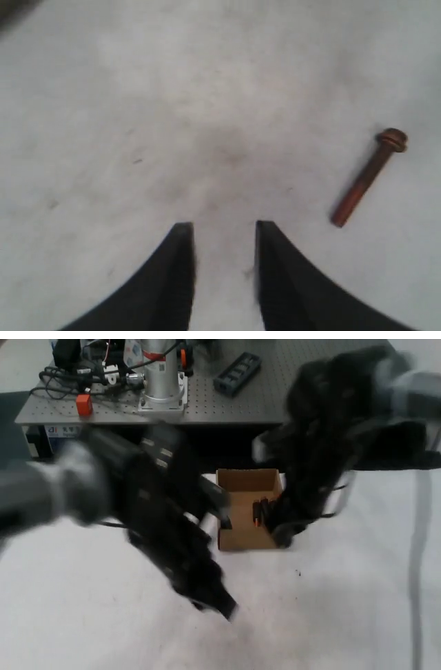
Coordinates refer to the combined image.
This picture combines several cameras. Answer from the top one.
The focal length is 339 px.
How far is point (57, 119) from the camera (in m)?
0.203
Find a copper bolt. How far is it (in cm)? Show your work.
Position in the image: (368, 177)
Edge pixels: (330, 215), (400, 131)
Apparent size = √((400 − 330)² + (215 − 131)²) = 109 px
True size ≈ 7.9 cm
Distance = focal length × true size / apparent size = 339 × 7.9 / 109 = 24.6 cm
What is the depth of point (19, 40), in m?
0.205
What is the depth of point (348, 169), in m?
0.240
